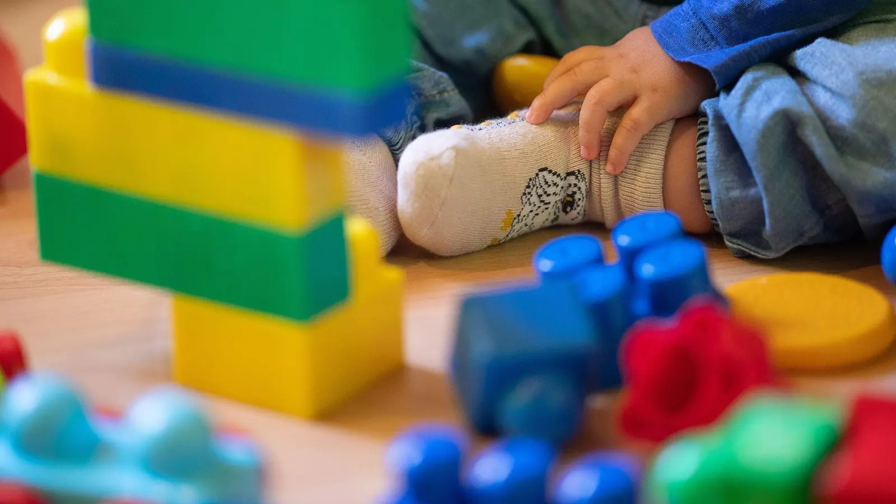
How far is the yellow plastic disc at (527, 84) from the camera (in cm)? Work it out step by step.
Endpoints: (495, 67), (554, 67)
True size ≈ 2.3 cm
Size in the image = 554 - 495 = 59 px
Focal length ≈ 2950 px
Depth = focal length * true size / size in the image = 2950 * 2.3 / 59 = 115.0 cm
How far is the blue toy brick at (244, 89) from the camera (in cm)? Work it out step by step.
Endpoints: (91, 75), (404, 110)
True size ≈ 10.1 cm
Size in the image = sqrt((404 - 91)^2 + (110 - 75)^2) = 315 px
Depth = focal length * true size / size in the image = 2950 * 10.1 / 315 = 94.6 cm
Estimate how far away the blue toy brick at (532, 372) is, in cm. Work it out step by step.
Endpoints: (557, 282), (557, 444)
True size ≈ 5.2 cm
Size in the image = 444 - 282 = 162 px
Depth = focal length * true size / size in the image = 2950 * 5.2 / 162 = 94.7 cm
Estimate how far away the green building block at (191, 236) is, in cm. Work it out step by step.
Endpoints: (37, 228), (349, 271)
True size ≈ 10.4 cm
Size in the image = sqrt((349 - 37)^2 + (271 - 228)^2) = 315 px
Depth = focal length * true size / size in the image = 2950 * 10.4 / 315 = 97.4 cm
